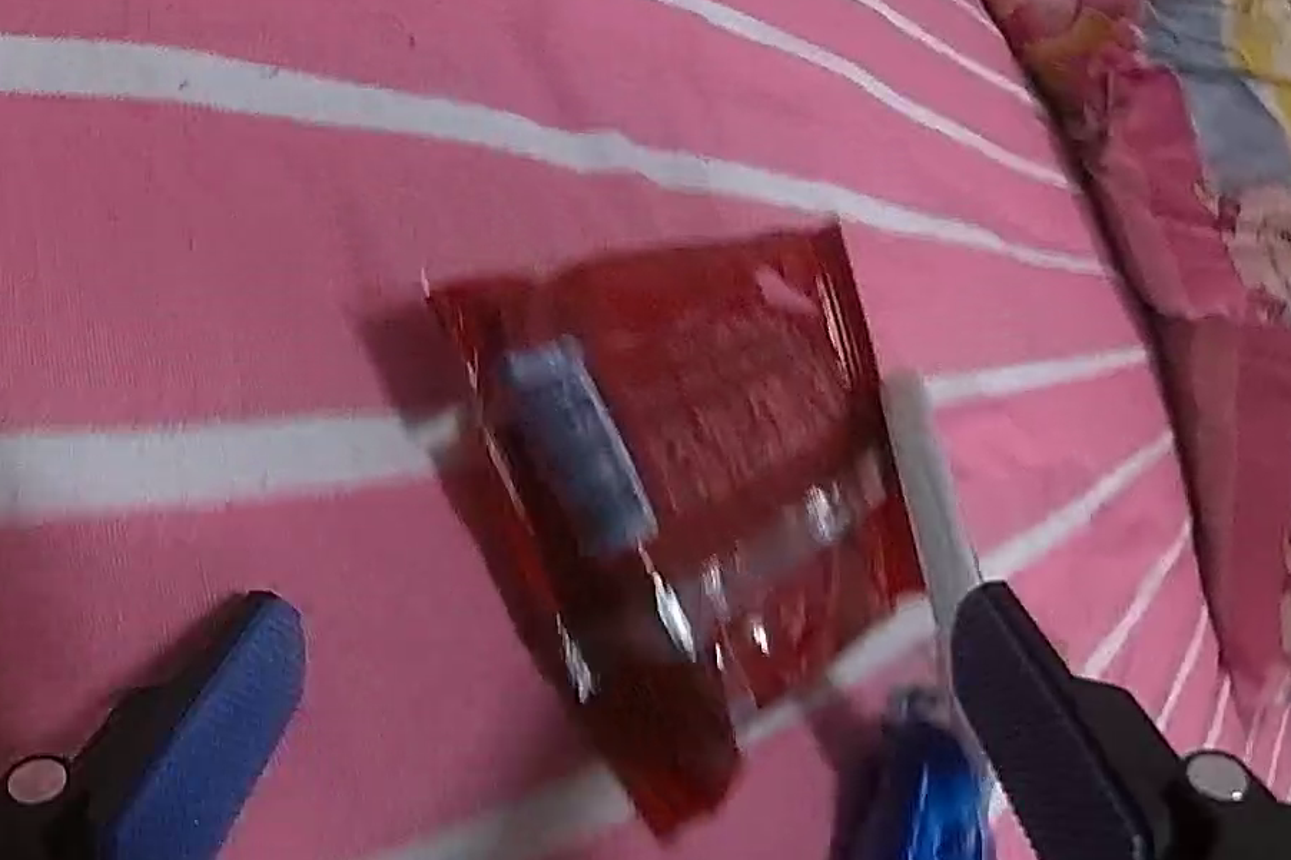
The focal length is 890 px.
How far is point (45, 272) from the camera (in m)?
0.106
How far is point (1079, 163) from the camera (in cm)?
63.1
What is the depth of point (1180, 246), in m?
0.533
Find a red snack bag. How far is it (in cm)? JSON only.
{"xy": [687, 495], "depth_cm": 14.4}
